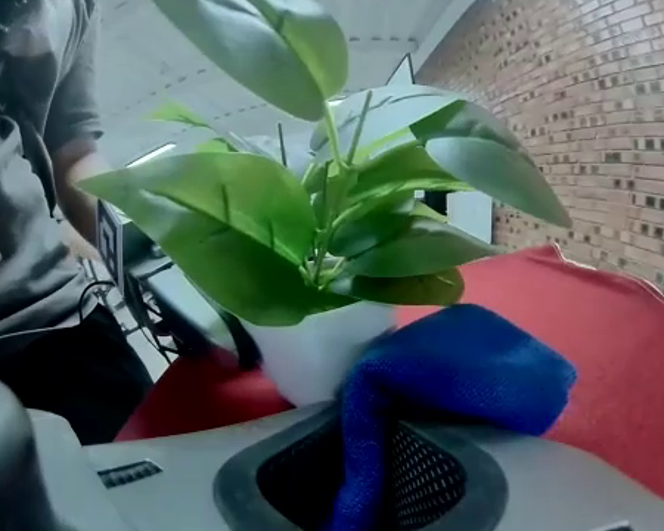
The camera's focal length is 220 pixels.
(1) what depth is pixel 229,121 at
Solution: Looks like 4.442 m.
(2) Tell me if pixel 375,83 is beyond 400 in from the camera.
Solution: nope
